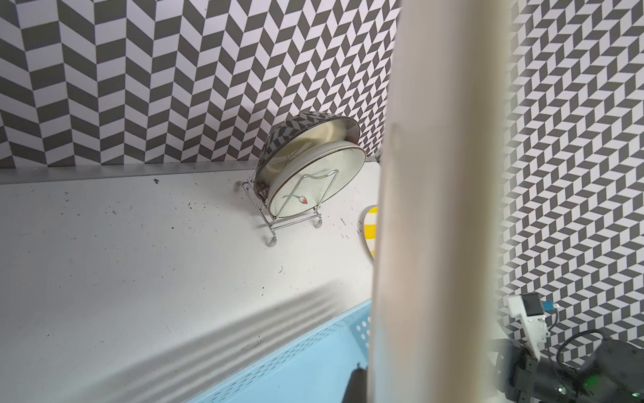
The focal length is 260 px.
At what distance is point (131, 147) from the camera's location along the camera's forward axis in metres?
0.427

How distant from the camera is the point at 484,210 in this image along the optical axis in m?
0.060

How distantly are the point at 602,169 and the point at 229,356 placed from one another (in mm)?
789

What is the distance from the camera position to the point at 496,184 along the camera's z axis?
6.1 cm

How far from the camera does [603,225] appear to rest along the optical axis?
0.513 m

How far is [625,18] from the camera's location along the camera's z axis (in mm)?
473

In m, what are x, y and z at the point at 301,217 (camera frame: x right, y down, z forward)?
(-0.037, 0.034, 0.570)

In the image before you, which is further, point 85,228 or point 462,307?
point 85,228

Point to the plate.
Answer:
(434, 179)

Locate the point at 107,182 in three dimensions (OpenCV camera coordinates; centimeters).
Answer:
(-30.5, -2.2, 42.9)

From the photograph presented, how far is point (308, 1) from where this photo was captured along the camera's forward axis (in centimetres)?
40.5

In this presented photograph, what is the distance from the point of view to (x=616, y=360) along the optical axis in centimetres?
25.8

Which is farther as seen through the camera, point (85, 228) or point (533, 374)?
point (85, 228)

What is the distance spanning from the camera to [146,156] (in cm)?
44.9

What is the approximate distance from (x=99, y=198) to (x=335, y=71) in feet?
1.386

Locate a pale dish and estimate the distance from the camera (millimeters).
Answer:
(312, 179), 422 millimeters

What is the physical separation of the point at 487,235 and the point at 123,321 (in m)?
0.396

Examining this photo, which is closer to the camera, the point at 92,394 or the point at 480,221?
the point at 480,221

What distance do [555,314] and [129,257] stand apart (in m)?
0.901
